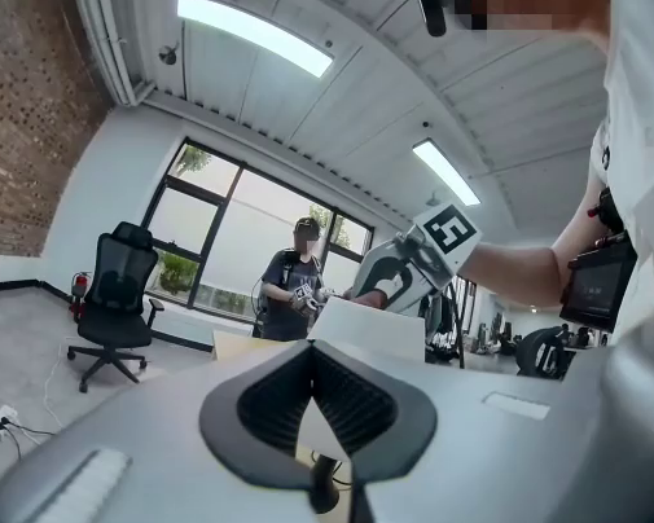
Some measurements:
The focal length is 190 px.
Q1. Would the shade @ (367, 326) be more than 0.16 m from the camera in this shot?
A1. Yes.

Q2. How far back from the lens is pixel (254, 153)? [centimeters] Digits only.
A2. 234.0

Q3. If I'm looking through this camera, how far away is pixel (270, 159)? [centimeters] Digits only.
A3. 245.6

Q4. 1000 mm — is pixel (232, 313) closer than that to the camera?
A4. No.

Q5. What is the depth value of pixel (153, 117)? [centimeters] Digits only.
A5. 157.2

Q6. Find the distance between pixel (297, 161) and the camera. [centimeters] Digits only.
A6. 254.4

